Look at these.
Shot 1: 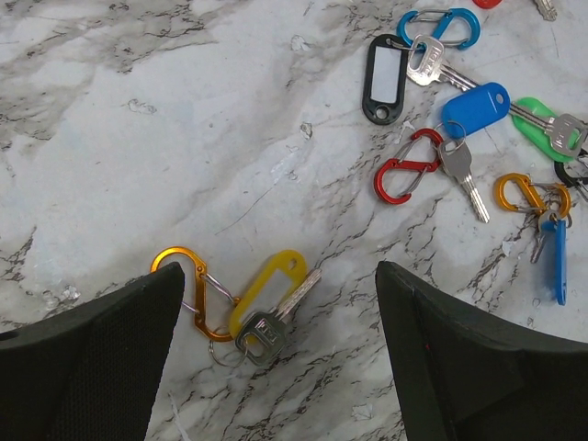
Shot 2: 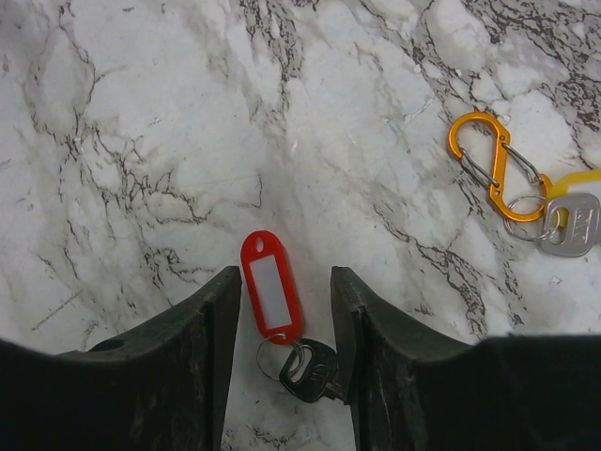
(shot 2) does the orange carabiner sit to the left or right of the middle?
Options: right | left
right
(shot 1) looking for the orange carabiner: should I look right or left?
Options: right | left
left
